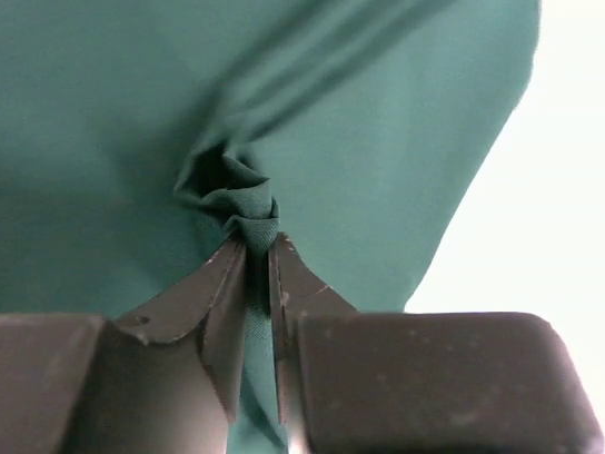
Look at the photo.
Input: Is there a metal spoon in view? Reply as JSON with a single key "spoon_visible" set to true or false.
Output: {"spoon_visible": false}
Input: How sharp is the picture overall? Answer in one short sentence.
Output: The picture is rather soft and slightly blurry, with little fine detail.
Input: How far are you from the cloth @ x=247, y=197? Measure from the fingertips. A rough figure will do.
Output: Distance from the fingertips to the cloth @ x=247, y=197: 20 mm.
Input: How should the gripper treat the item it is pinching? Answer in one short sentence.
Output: Keep a firm pinch on the bunched fabric and move it slowly so that it doesn't slip out or snag.
